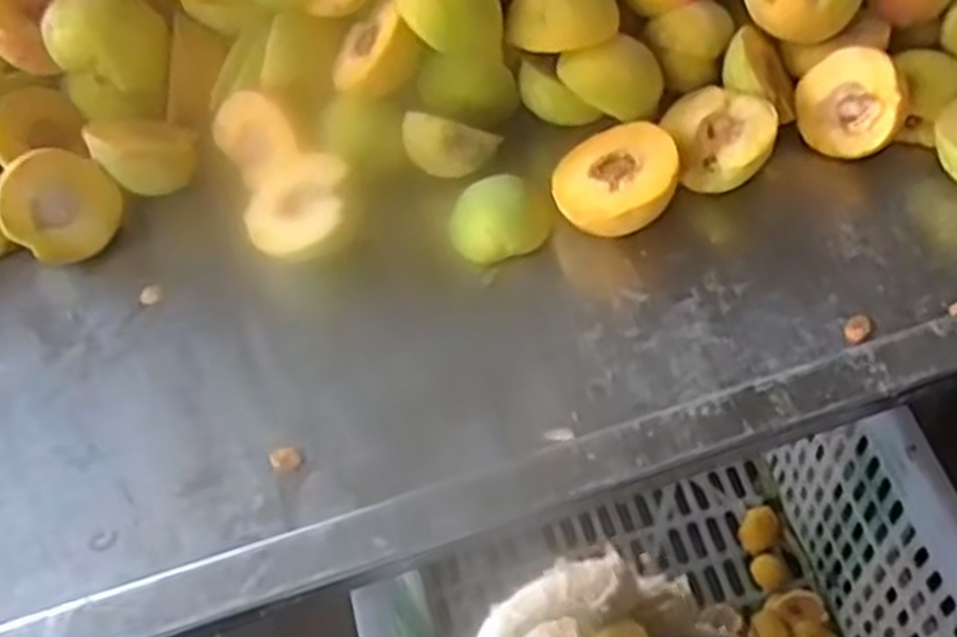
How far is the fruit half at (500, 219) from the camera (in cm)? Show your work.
Endpoints: (449, 219), (553, 219)
True span ≈ 5.7 cm
Apparent span = 553 − 449 = 104 px
Focal length ≈ 990 px
Distance from the camera = focal length × true span ÷ apparent span = 990 × 5.7 ÷ 104 = 54.3 cm
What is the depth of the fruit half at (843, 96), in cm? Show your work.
Endpoints: (851, 45), (851, 159)
True span ≈ 6.5 cm
Apparent span = 159 − 45 = 114 px
Distance from the camera = focal length × true span ÷ apparent span = 990 × 6.5 ÷ 114 = 56.4 cm
